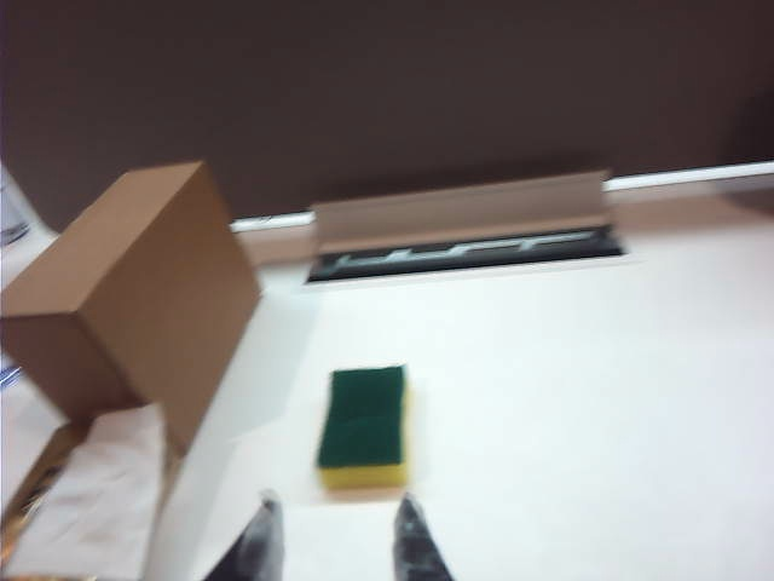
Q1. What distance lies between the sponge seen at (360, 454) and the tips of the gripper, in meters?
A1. approx. 0.342 meters

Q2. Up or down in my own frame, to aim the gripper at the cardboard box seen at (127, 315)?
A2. down

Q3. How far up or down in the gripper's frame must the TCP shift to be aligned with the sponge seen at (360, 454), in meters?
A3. down by 0.249 meters

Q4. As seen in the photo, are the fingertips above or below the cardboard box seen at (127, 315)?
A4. below

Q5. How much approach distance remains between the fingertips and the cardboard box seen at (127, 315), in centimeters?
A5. approx. 28.8 centimeters

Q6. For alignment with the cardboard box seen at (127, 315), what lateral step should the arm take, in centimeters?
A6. left by 20.4 centimeters

